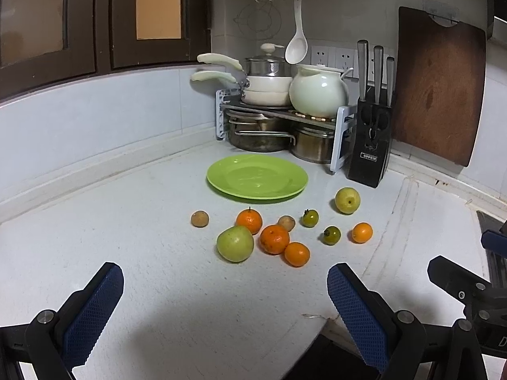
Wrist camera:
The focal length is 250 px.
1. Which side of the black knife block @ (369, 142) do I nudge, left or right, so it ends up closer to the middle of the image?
right
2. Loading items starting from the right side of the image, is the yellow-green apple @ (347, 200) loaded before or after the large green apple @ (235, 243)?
before
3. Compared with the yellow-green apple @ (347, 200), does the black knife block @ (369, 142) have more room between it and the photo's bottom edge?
yes
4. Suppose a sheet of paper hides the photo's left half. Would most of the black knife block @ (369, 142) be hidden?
no
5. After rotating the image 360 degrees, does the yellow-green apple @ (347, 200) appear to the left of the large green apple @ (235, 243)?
no
